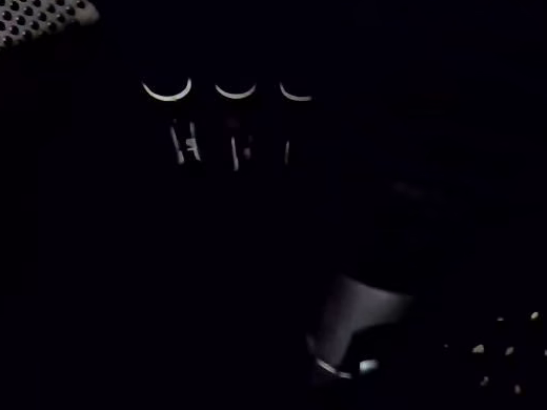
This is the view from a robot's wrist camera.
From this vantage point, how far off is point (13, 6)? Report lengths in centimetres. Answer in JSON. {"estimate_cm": 37.3}
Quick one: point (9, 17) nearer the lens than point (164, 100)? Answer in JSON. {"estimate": false}
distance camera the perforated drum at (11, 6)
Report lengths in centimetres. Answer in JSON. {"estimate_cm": 37.2}
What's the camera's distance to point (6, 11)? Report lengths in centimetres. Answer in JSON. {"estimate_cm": 37.2}
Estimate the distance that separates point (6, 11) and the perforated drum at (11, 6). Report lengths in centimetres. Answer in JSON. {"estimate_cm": 0.7}
